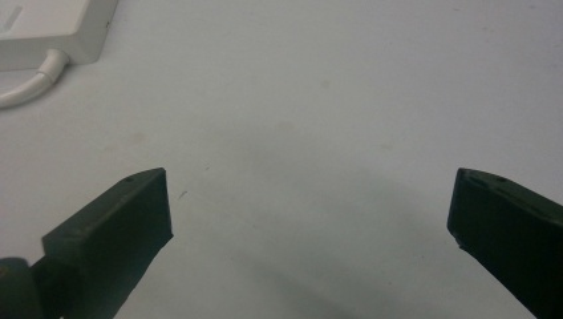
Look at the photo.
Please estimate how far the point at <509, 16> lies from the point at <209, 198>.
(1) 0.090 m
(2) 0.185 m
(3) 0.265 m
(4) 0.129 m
3
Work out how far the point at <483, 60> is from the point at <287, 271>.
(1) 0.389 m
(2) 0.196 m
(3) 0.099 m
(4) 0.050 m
2
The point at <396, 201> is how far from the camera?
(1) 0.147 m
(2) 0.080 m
1
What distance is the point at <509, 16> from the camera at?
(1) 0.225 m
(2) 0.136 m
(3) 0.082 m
1
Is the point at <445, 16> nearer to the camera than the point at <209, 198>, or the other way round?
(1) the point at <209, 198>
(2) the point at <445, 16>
1
